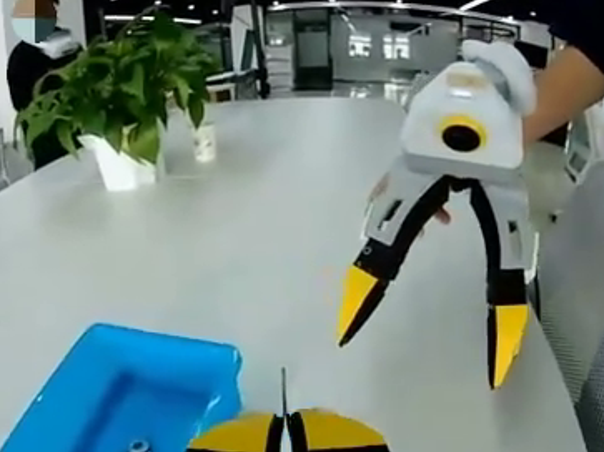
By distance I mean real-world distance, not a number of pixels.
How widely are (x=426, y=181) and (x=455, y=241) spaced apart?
21.1 cm

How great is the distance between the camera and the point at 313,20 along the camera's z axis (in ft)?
16.915

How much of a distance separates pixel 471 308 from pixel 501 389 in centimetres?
9.5

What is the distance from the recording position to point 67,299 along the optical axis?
0.321m

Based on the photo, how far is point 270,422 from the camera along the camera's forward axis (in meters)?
0.094

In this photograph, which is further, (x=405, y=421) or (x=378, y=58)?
(x=378, y=58)

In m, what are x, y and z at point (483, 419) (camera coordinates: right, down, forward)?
(0.128, 0.130, 0.192)

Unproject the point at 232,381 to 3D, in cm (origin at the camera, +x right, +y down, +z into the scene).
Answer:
(-4.2, 9.3, 19.3)

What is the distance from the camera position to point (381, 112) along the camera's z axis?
1246mm

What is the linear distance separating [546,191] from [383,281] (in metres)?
3.320

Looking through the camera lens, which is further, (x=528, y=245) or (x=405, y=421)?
(x=405, y=421)

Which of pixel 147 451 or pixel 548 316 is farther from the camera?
pixel 548 316

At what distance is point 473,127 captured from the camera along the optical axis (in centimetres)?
16.8

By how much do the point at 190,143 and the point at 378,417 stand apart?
87.9 centimetres

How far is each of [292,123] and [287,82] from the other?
16.608ft

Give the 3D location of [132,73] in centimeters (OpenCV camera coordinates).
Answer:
(-25.6, -24.0, 46.1)

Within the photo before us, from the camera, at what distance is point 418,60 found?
5.185 metres

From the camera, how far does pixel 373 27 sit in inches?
200.13

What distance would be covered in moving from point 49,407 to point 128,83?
460 millimetres

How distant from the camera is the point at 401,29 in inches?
197.52

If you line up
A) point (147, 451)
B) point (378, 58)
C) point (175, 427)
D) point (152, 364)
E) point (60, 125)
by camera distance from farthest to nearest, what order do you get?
point (378, 58) > point (60, 125) > point (152, 364) > point (175, 427) > point (147, 451)

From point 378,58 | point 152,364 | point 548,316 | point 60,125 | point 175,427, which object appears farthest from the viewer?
point 378,58

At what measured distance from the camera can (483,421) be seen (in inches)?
7.49
